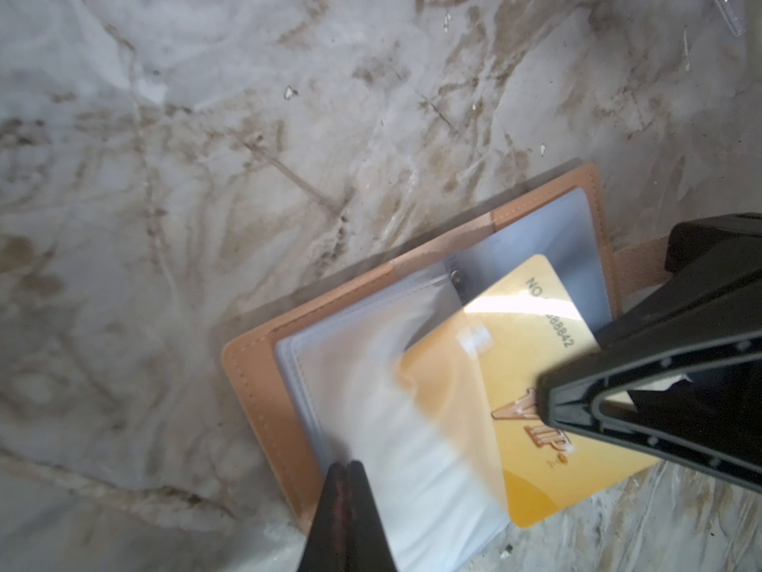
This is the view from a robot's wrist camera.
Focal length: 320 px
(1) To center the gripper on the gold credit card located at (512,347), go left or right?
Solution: right
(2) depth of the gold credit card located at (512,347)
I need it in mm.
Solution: 98
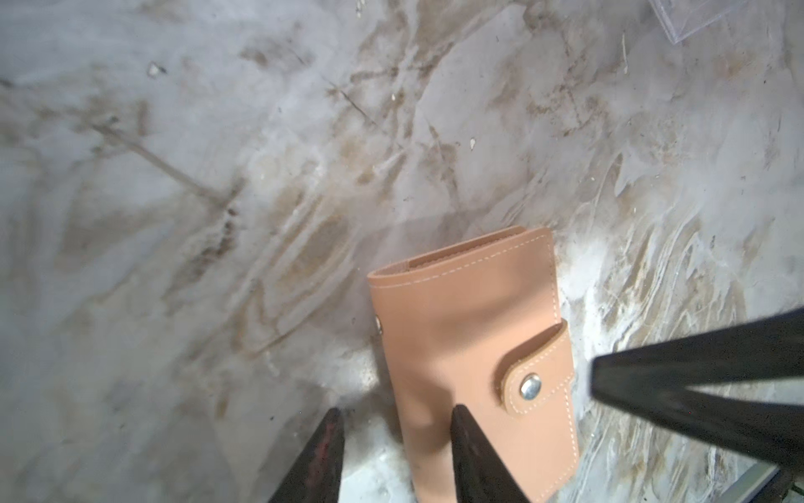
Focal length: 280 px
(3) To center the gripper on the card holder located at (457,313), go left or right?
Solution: right
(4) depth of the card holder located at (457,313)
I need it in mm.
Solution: 88
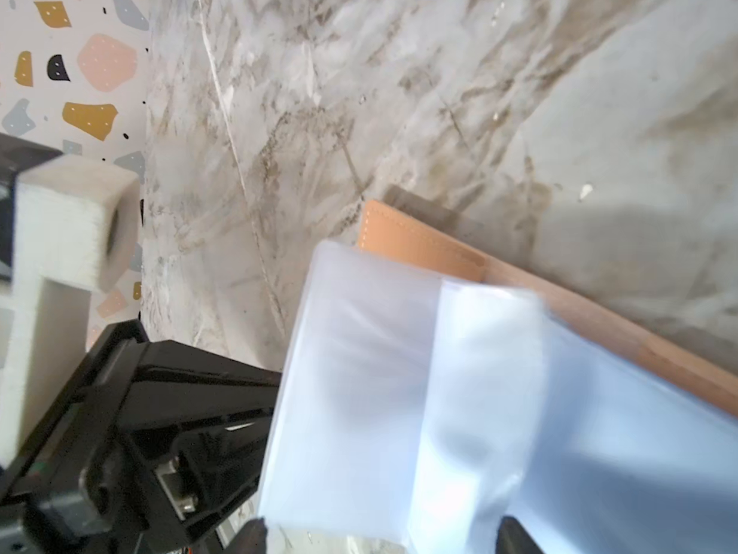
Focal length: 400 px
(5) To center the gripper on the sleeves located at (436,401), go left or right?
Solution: right
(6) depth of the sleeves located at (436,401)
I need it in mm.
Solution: 101
